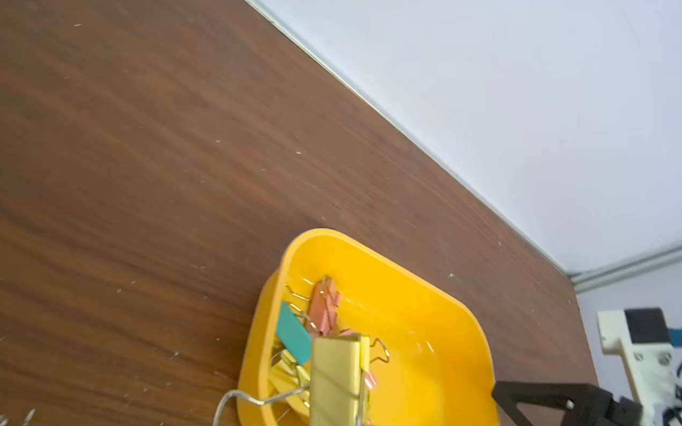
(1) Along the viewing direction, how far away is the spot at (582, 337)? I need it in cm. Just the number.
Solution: 69.9
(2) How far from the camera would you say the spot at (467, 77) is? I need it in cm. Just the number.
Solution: 52.0
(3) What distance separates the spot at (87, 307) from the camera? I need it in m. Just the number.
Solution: 0.233
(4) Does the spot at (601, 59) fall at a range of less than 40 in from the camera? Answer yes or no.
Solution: yes
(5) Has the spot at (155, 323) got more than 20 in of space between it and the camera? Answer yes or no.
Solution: no
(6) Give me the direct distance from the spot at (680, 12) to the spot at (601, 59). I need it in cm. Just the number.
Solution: 8.2
